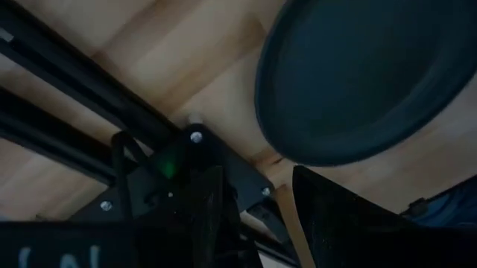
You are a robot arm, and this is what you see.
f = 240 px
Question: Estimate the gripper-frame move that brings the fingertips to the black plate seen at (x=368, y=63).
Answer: I'd say 97 mm to the right, 44 mm up and 112 mm forward.

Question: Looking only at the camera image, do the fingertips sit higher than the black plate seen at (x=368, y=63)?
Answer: No.

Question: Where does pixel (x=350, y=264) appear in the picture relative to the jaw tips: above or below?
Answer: In the picture, pixel (x=350, y=264) is below the jaw tips.

